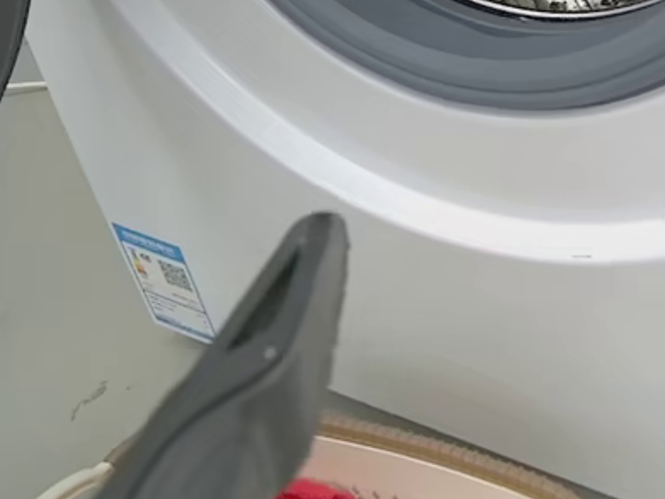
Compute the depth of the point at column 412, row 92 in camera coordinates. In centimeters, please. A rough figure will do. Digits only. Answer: 44
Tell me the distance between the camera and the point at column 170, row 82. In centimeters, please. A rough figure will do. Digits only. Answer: 52
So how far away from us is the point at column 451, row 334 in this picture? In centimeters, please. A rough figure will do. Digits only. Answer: 53
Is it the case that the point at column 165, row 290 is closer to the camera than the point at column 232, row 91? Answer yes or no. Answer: no
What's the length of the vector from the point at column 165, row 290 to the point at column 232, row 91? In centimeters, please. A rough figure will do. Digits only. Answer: 24
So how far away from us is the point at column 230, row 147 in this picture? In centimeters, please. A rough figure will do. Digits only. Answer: 53
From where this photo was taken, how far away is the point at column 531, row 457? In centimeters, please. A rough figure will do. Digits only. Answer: 58
